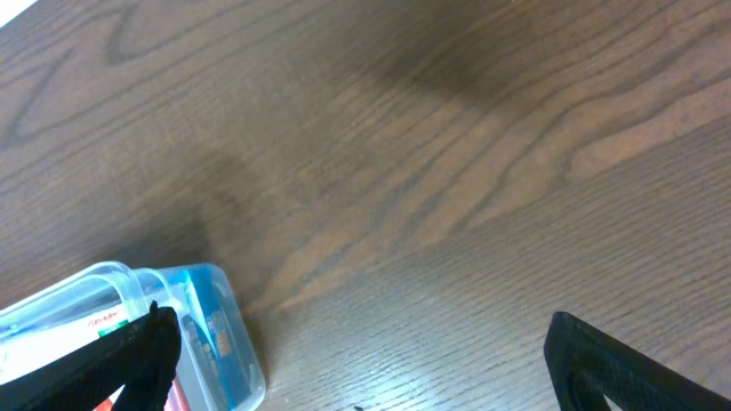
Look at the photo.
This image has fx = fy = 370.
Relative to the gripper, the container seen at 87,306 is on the left.
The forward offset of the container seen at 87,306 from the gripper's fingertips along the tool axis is 0.102 m.
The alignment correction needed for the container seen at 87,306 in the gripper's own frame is 0.166 m to the left and 0.077 m down.
